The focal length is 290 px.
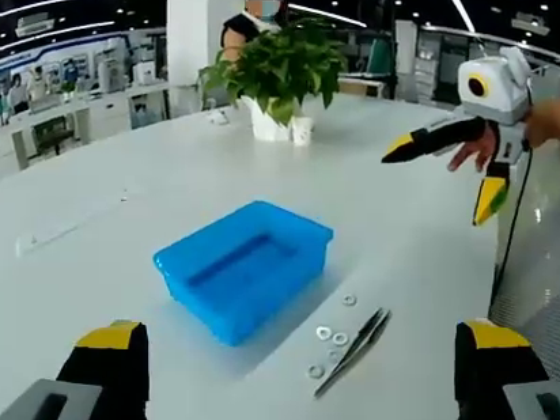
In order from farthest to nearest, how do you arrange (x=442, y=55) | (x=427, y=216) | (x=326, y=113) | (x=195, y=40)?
1. (x=442, y=55)
2. (x=195, y=40)
3. (x=326, y=113)
4. (x=427, y=216)

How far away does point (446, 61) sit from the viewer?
14.871 ft

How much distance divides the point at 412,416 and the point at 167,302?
267 millimetres

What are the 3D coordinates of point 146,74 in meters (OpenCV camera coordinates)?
(-1.769, -1.729, 3.142)

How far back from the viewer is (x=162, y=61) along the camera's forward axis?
13.189 feet

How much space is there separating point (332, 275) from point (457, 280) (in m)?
0.161

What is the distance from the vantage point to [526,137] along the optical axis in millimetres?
224

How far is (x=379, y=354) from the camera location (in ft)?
0.756

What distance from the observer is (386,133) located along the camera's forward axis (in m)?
0.880

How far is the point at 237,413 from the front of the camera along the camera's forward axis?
186 millimetres

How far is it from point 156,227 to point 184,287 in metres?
0.203

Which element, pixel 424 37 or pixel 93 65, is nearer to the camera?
pixel 93 65

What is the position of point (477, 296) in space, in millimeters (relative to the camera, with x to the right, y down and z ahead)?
(233, 107, 273)

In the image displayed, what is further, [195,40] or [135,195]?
[195,40]

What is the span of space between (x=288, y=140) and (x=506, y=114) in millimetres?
616

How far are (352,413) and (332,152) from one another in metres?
0.607

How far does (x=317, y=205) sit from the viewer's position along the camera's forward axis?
47.4 cm

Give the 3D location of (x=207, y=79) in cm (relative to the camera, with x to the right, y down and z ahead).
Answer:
(-19.8, -34.3, 69.2)

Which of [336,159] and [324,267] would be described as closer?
[324,267]

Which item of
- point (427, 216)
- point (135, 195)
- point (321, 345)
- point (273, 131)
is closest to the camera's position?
point (321, 345)

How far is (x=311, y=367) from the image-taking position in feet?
0.738

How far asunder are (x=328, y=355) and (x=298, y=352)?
2.7 cm

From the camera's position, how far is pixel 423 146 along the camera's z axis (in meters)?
0.300
